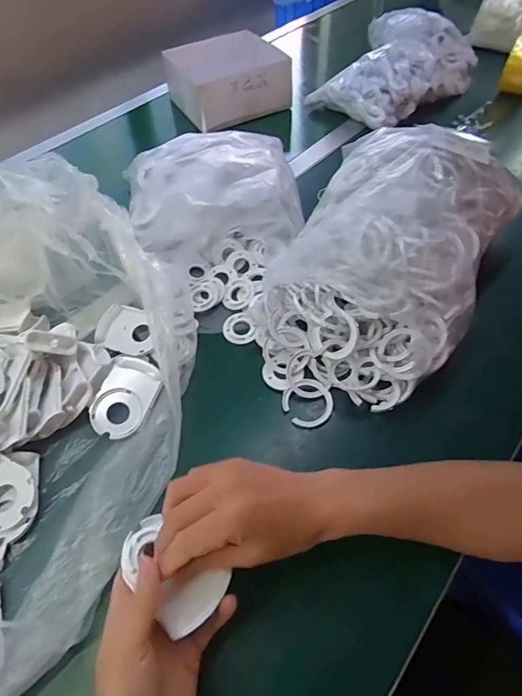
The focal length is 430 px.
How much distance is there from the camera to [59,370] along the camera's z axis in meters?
0.445

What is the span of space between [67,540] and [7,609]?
0.062 m

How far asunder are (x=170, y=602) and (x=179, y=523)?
6.3 centimetres

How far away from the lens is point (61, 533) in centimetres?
38.3

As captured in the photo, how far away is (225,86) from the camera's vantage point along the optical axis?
775mm

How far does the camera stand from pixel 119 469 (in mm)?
413

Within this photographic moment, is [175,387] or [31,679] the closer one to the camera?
[31,679]

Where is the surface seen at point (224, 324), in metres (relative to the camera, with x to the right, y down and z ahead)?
(-0.045, -0.030, 0.523)

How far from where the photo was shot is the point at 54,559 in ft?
1.212

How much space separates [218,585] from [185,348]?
0.252 m

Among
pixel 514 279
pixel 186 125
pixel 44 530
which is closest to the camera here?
pixel 44 530

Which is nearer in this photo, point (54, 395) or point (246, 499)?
point (246, 499)

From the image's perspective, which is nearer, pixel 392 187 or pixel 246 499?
pixel 246 499

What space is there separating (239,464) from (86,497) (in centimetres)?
17.0

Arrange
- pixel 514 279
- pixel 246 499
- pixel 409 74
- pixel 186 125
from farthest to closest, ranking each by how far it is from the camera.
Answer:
1. pixel 186 125
2. pixel 409 74
3. pixel 514 279
4. pixel 246 499

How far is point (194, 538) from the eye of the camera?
0.952 ft

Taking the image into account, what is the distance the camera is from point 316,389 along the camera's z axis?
1.512ft

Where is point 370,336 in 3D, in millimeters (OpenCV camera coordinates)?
(118, -13, 467)

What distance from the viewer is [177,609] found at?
0.310m

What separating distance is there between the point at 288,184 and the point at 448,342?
1.013 ft

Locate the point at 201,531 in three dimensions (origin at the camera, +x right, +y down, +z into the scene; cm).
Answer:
(-3.9, 12.0, 28.7)

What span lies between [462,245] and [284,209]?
8.46 inches

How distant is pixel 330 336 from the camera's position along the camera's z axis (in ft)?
1.543
